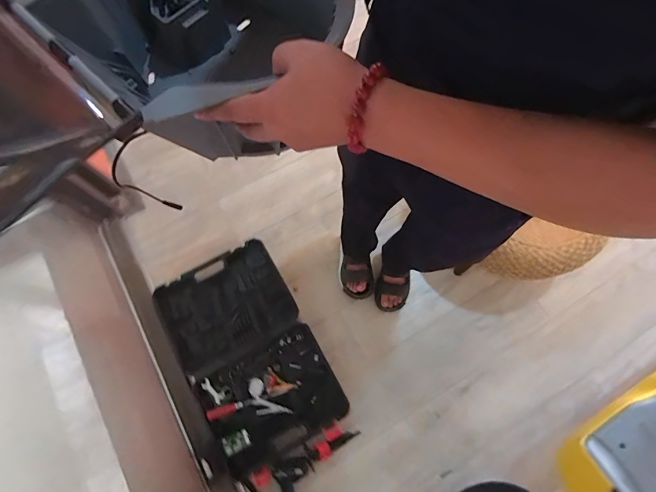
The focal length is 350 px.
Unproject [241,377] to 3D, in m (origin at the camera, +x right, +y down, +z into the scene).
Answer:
(-0.277, 0.419, 1.109)

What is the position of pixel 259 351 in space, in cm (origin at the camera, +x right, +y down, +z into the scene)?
(-22.5, 34.9, 114.3)

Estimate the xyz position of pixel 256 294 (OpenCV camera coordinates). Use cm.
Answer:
(-24.7, 16.9, 120.3)

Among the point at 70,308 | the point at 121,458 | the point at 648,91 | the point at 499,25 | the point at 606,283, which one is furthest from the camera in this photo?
the point at 606,283

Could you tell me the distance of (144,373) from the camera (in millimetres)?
1118

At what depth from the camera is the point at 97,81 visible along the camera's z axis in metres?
0.309

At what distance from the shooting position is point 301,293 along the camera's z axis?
4.010 ft

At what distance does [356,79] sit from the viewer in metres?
0.263

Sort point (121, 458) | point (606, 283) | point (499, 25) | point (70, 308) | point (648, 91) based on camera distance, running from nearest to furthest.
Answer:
point (648, 91)
point (499, 25)
point (121, 458)
point (70, 308)
point (606, 283)

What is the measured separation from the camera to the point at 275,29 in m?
0.588

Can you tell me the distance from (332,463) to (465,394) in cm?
47.4

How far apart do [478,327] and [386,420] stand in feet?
1.462

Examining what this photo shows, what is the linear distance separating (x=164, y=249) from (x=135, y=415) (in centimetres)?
53.1

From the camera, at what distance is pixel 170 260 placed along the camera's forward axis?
3.996 ft

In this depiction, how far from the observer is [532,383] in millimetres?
1125

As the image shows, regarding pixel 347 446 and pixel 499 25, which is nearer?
pixel 499 25

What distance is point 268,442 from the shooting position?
3.393 feet

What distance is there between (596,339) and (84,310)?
1.678 m

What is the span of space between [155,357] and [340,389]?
2.048 ft

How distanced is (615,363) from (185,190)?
1.615 meters

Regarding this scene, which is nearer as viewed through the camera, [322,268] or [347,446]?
[347,446]

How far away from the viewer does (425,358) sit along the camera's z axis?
1.176 m

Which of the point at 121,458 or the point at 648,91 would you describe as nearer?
the point at 648,91
